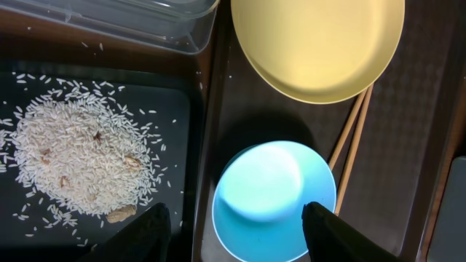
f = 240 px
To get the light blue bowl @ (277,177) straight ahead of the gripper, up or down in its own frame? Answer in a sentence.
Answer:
For pointing at the light blue bowl @ (277,177), the required vertical shift in the gripper's own frame is down.
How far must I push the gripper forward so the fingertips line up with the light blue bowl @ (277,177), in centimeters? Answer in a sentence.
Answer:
The gripper's remaining advance to be level with the light blue bowl @ (277,177) is 14.0 cm.
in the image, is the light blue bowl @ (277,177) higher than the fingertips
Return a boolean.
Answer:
True.
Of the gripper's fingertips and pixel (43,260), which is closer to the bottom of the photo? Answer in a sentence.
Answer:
Pixel (43,260) is closer to the bottom edge than the gripper's fingertips.
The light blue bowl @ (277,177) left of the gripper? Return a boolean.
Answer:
false
